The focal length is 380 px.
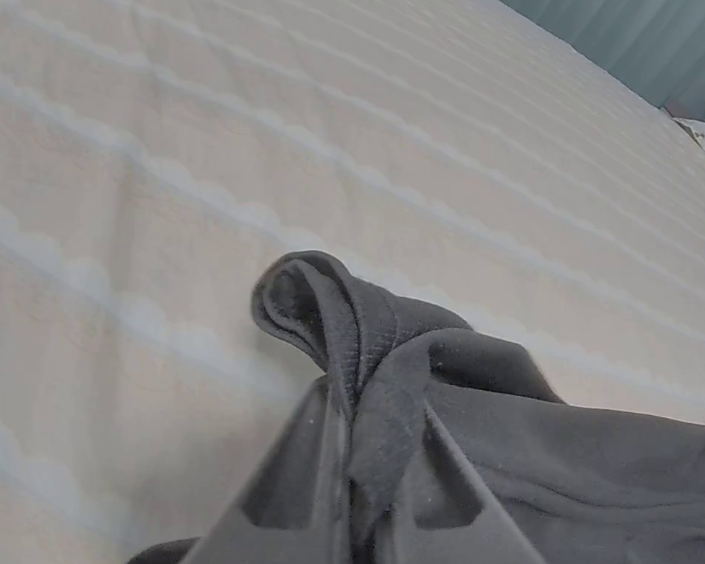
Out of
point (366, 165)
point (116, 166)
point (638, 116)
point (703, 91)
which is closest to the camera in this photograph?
point (116, 166)

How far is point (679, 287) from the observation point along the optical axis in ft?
1.219

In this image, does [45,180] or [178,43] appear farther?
[178,43]

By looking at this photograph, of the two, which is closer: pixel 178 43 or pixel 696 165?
pixel 178 43

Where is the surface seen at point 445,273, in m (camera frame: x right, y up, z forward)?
(0.058, 0.004, 0.241)

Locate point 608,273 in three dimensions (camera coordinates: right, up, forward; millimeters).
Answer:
(237, -2, 319)

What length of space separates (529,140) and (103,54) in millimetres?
431

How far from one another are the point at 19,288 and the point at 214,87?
0.600ft

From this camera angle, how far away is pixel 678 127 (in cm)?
101.8

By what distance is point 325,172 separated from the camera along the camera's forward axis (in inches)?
9.52

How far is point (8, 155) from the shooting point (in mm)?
151

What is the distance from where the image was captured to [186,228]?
18.4 centimetres

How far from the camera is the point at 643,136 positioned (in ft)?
2.270

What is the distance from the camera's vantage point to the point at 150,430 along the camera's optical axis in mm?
139

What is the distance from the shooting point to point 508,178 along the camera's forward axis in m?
0.331

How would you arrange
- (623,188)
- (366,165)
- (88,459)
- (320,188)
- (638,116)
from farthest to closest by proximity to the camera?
(638,116) → (623,188) → (366,165) → (320,188) → (88,459)

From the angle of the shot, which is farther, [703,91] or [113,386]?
[703,91]

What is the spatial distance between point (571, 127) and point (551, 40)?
642 mm

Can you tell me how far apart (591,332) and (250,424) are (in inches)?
9.71

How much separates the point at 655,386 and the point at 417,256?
23.4cm

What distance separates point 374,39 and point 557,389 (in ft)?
1.286

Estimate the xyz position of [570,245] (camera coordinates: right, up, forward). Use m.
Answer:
(0.195, 0.025, 0.315)

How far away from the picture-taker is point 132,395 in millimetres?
141
